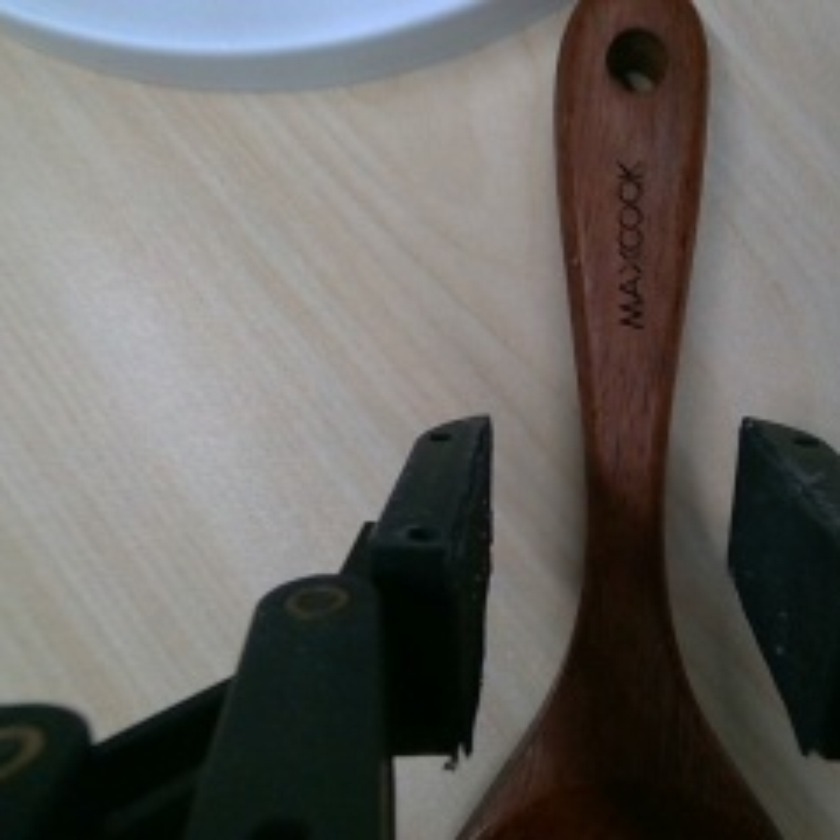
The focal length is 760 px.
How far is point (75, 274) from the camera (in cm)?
13.3
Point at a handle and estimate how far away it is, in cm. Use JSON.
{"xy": [635, 57], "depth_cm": 12.0}
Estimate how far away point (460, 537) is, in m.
0.076
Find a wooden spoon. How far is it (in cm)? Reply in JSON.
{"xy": [617, 771], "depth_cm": 11.1}
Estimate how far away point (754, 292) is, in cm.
12.8
